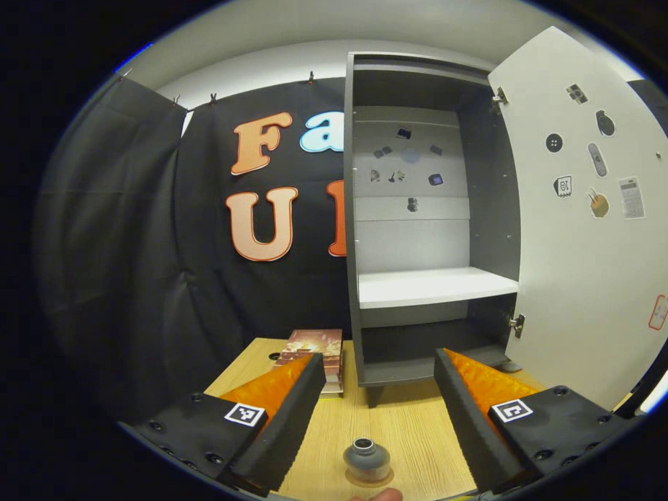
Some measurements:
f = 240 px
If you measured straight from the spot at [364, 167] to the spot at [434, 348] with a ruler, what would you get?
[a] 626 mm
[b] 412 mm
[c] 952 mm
[a]
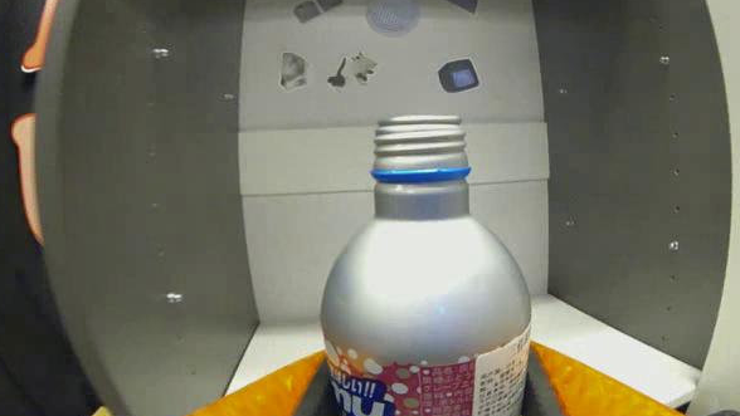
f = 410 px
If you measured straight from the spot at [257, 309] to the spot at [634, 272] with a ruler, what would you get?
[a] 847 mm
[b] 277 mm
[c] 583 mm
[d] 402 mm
[d]
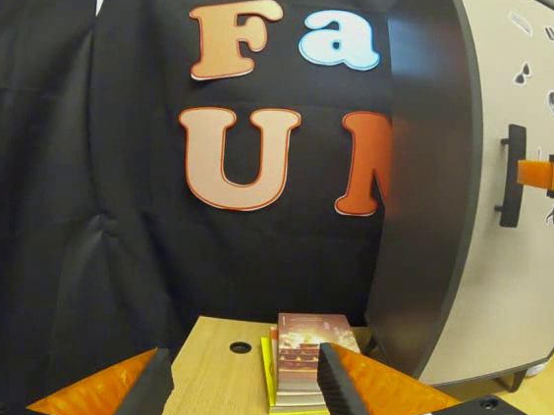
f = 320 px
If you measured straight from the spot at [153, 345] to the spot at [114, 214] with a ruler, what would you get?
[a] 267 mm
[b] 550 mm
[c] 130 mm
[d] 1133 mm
[b]
